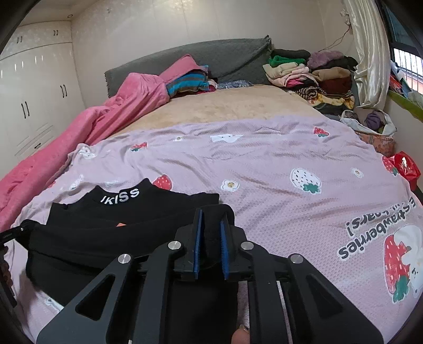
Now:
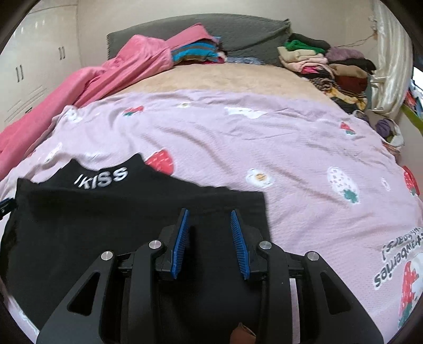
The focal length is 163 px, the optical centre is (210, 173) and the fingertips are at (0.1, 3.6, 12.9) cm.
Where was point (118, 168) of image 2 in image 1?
[132, 189]
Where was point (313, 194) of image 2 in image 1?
[273, 191]
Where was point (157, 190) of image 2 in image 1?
[160, 200]
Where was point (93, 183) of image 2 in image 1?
[115, 200]
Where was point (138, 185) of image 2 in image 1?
[147, 199]
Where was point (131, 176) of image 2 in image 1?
[142, 193]
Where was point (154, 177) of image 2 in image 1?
[159, 192]
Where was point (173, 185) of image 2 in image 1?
[172, 197]
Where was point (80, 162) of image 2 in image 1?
[103, 188]
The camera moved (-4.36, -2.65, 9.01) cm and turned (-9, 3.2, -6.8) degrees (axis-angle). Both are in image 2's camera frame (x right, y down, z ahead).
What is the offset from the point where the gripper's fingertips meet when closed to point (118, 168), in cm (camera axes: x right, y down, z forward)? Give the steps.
In image 1: (132, 189)
Lens distortion: too large to triangulate
Depth by eye ≈ 19.8 cm
Right of the camera ≈ -12.6 cm
Down from the camera ≈ -0.7 cm
From the fingertips = (right, down, depth) − fingertips = (-12.6, -0.7, 19.8) − (0.1, 3.6, 12.9) = (-12.7, -4.3, 6.9) cm
Between the fingers? no
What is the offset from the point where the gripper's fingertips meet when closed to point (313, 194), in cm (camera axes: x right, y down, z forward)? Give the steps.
In image 1: (273, 191)
Lens distortion: too large to triangulate
Depth by eye ≈ 17.8 cm
Right of the camera ≈ 13.4 cm
Down from the camera ≈ 2.6 cm
From the fingertips = (right, down, depth) − fingertips = (13.4, 2.6, 17.8) − (0.1, 3.6, 12.9) = (13.3, -1.0, 4.9) cm
Between the fingers? no
